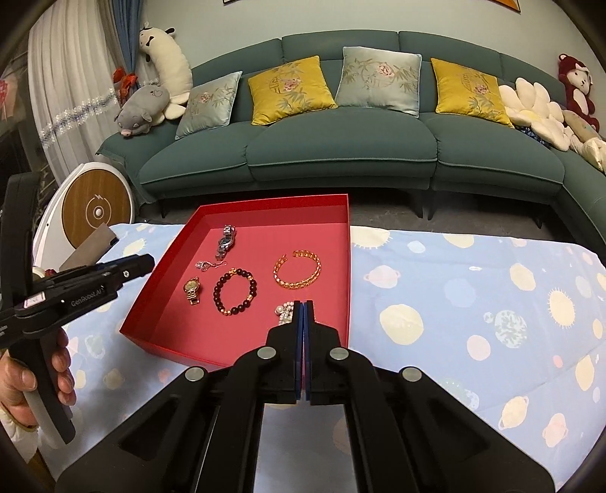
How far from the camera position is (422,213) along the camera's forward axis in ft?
2.959

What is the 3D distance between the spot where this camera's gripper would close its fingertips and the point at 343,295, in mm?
127

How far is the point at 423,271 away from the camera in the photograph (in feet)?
0.824

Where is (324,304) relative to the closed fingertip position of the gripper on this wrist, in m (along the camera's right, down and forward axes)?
(0.022, 0.026, 0.113)

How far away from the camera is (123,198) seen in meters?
0.978

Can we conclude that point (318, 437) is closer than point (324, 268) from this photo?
Yes

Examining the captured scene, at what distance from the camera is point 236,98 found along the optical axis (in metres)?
1.127

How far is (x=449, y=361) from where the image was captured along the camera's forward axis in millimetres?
168

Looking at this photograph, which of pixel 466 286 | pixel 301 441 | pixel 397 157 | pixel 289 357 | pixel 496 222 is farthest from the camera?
pixel 496 222

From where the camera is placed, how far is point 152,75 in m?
1.220

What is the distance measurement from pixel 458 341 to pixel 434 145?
706 millimetres

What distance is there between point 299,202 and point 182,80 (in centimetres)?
169.5

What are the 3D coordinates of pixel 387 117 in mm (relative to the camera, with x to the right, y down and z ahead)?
(334, -509, 785)

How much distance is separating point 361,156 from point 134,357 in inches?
30.83

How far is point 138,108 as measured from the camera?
34.51 inches

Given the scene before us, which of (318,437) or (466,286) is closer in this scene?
(318,437)

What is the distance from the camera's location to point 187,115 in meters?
1.121

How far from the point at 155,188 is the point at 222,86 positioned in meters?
0.684

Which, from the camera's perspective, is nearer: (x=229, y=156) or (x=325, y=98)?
(x=229, y=156)

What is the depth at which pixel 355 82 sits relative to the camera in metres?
0.903

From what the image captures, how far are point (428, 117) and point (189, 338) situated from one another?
1.107 metres

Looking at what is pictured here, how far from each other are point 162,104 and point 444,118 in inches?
59.43

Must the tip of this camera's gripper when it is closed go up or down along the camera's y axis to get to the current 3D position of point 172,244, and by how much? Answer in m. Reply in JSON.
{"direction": "up", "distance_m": 0.038}

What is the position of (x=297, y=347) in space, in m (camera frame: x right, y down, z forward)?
(-0.002, 0.040, 0.085)

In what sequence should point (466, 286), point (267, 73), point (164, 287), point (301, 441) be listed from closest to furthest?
point (301, 441) → point (466, 286) → point (164, 287) → point (267, 73)

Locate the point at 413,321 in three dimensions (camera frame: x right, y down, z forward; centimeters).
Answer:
(11.1, 7.7, 20.9)

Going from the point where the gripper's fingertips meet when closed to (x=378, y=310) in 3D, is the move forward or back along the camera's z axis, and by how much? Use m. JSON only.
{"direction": "forward", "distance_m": 0.097}
